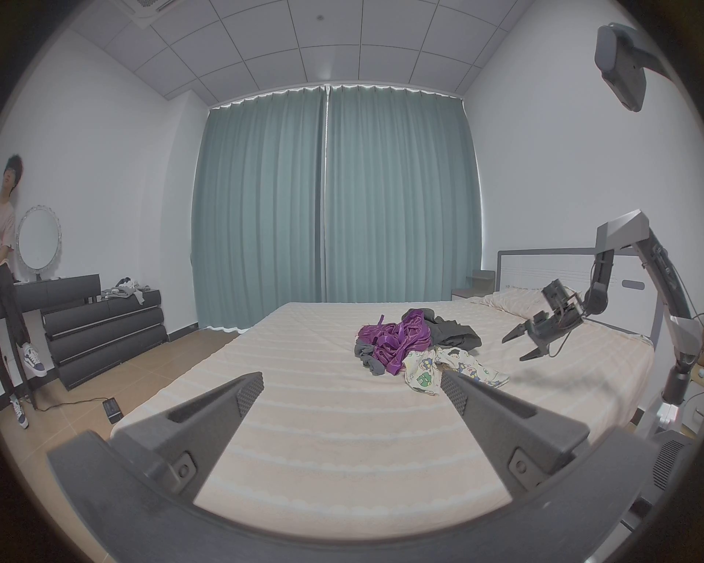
The segment joining the surface at (525, 247) and the surface at (392, 198) has a length of 1.30 meters.
Checking the surface at (392, 198) against the surface at (217, 359), the farther from the camera turns out to be the surface at (392, 198).
The camera is separated from the surface at (442, 203) by 1.78 meters.
Measured from the camera, the surface at (489, 332) is 0.78 meters away.
The z-distance from the camera to the surface at (351, 236) is 1.82 meters.
The surface at (328, 275) is at a depth of 1.85 meters.
